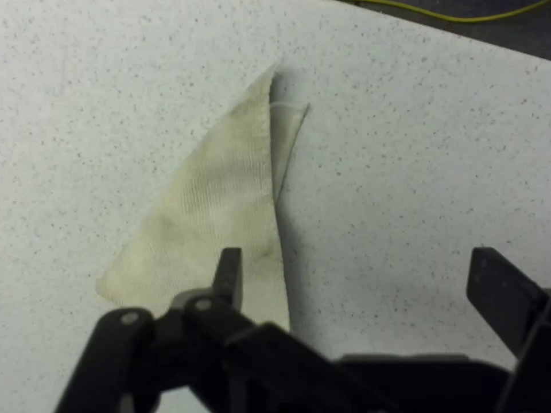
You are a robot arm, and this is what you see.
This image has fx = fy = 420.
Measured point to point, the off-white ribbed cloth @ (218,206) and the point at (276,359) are 0.19 m apart.
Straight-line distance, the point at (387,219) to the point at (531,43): 1.00 m.
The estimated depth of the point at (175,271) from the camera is 0.30 m.
